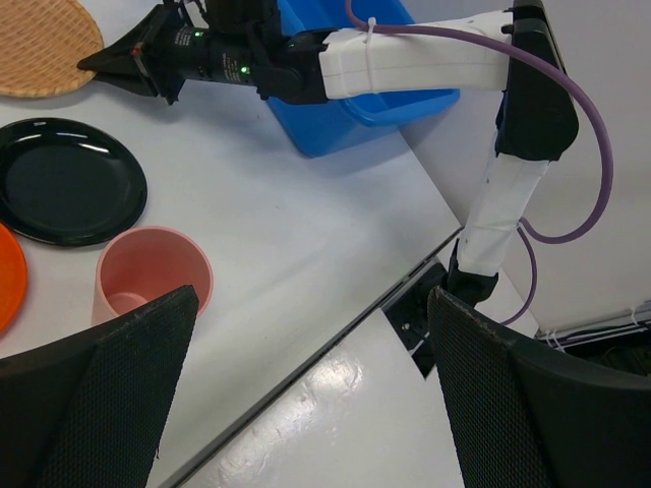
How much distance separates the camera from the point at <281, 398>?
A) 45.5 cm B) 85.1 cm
A
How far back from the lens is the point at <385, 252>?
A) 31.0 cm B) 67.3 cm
B
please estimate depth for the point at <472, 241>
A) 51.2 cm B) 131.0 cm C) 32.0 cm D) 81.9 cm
A
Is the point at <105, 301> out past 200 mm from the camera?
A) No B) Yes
B
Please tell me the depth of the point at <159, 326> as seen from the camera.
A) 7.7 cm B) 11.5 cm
B
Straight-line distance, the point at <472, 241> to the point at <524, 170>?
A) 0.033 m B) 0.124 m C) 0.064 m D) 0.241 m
B
